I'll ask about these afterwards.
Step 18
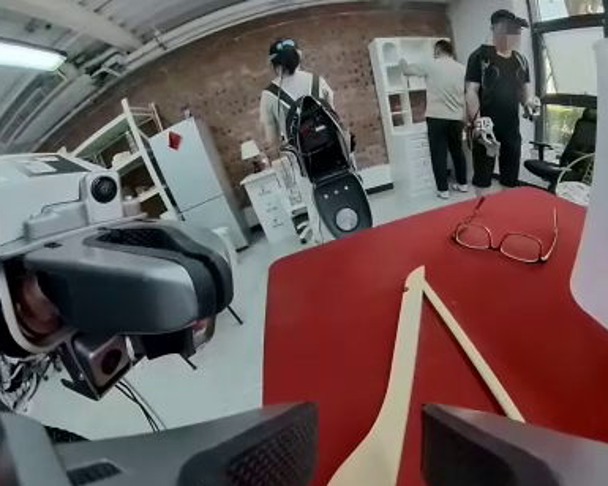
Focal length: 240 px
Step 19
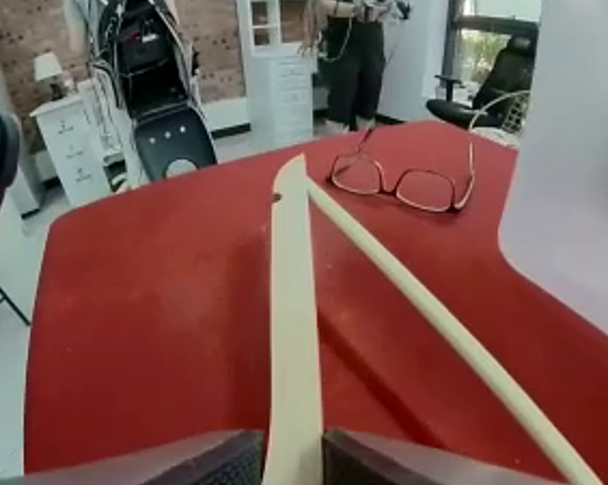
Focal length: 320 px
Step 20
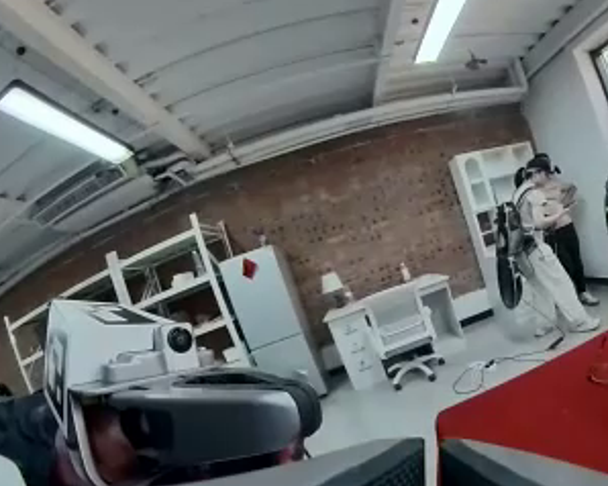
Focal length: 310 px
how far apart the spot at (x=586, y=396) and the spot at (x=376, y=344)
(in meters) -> 2.18
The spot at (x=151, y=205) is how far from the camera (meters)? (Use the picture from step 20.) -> 3.85
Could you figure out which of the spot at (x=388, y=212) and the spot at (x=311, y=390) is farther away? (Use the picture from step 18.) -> spot at (x=388, y=212)
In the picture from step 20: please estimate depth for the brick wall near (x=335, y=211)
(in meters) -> 3.56
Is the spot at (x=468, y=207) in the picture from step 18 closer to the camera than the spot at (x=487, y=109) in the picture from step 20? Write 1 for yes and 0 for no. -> 1
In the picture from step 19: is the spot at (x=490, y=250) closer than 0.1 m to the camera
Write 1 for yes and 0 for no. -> 0
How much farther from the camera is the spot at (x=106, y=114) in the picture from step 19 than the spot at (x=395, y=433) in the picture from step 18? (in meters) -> 1.70
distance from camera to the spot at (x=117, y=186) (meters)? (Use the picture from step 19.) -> 2.32
